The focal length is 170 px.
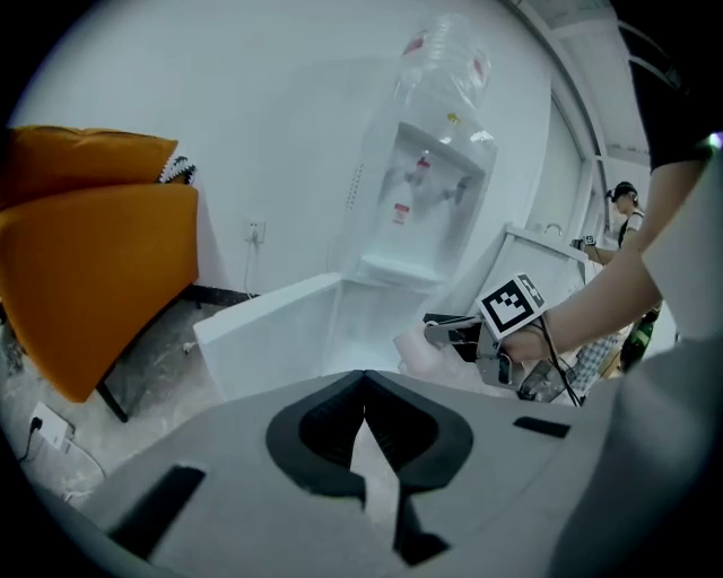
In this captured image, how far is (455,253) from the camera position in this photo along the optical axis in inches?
16.19

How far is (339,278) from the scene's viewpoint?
0.370 meters

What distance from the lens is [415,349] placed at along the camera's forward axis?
302 millimetres

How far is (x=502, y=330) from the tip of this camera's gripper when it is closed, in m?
0.187

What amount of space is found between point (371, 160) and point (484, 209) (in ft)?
2.742

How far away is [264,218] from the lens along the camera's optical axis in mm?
580

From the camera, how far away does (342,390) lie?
8.0 centimetres

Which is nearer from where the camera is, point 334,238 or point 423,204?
point 423,204

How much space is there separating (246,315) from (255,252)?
1.827ft

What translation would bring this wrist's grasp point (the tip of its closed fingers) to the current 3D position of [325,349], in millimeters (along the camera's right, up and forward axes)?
(-113, -126, 367)

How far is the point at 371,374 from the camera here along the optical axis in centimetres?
9.7

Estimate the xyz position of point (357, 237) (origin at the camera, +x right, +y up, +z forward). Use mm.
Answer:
(-8, 104, 338)

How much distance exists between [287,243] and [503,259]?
3.987ft

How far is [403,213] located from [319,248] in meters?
0.426

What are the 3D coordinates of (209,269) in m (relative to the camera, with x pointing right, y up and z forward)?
(-0.673, 0.085, 0.606)

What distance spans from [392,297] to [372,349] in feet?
0.731

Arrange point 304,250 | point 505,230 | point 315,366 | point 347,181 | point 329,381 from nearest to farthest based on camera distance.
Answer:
point 329,381, point 315,366, point 347,181, point 304,250, point 505,230

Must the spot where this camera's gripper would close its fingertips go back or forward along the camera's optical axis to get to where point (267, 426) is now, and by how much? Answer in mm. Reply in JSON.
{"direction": "back", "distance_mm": 61}

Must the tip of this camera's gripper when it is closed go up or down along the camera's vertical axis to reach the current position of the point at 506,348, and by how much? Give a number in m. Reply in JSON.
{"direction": "down", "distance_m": 0.033}

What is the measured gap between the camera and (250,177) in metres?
0.499

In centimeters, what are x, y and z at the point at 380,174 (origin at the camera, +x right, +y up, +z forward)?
(3.5, 22.0, 29.1)

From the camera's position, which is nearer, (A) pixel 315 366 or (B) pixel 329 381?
(B) pixel 329 381

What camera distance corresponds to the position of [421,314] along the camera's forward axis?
0.528 metres

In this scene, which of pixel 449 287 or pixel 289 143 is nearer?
pixel 289 143

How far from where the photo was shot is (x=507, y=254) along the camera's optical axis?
863 millimetres

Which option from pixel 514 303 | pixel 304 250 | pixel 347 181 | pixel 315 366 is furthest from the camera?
pixel 304 250

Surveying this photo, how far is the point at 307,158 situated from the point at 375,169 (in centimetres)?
40.7
